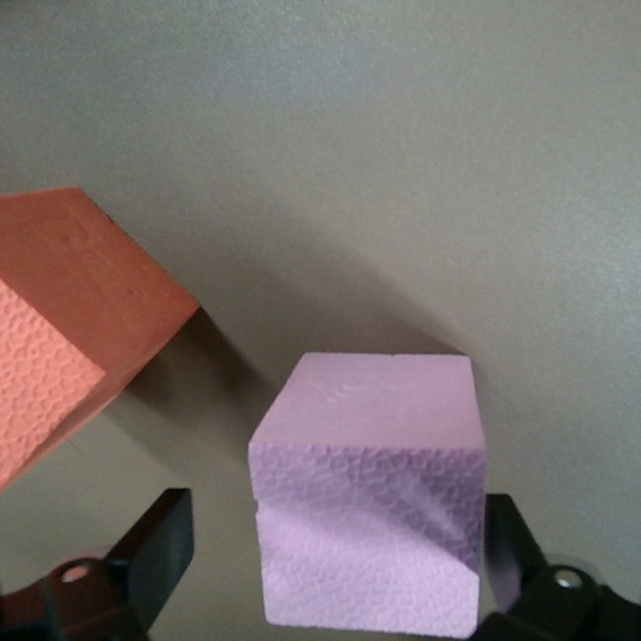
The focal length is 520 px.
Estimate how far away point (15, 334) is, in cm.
12.9
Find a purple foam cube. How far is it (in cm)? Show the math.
Position in the image: (369, 446)
Endpoints: (255, 493), (484, 496)
Size in pixels = sqrt((484 - 255)^2 + (496 - 493)^2) = 229 px
Real size: about 5.8 cm
Depth = focal length * real size / size in pixels = 520 * 5.8 / 229 = 13.2 cm
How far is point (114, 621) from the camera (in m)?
0.084
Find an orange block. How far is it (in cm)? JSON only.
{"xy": [56, 307], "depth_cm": 13.4}
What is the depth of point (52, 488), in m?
0.220
